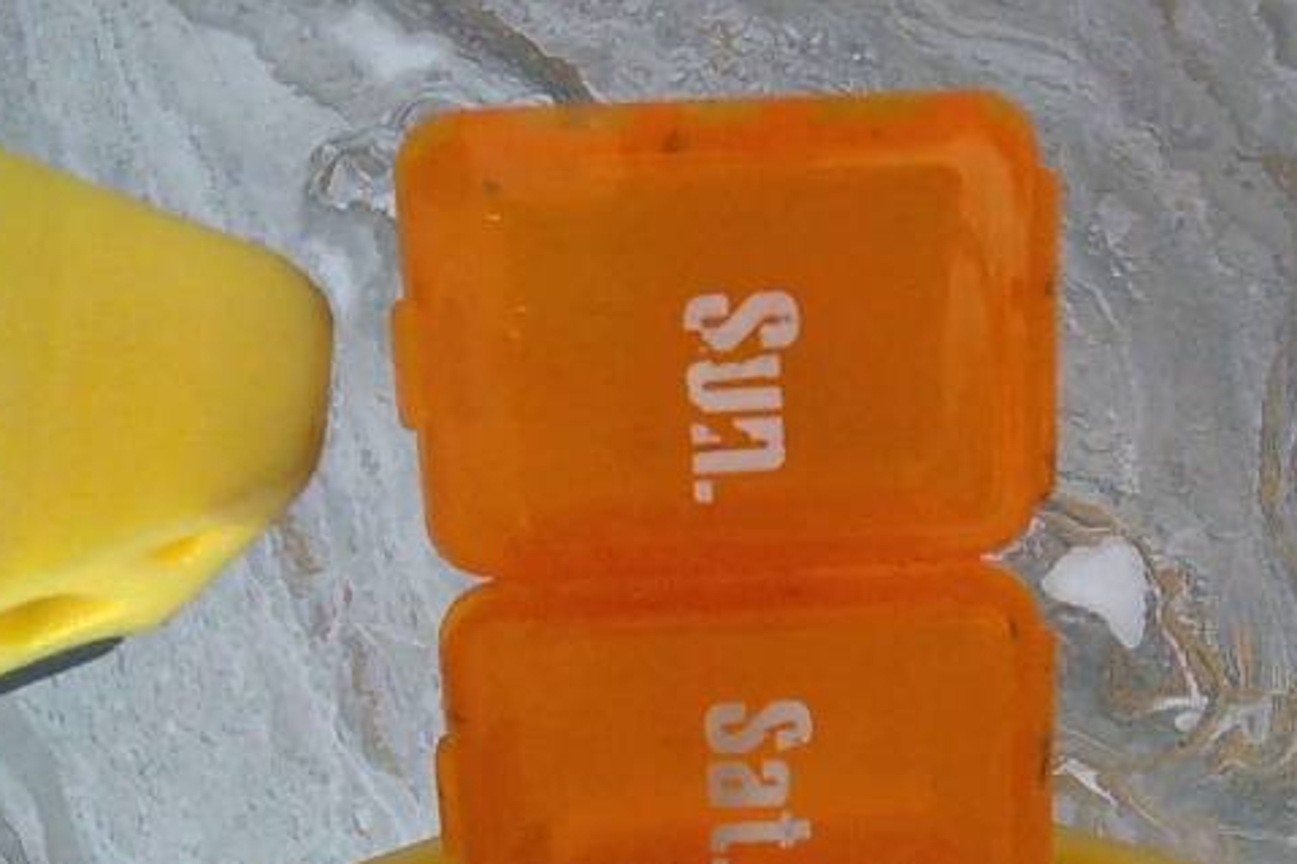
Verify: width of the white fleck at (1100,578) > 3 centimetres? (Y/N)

N

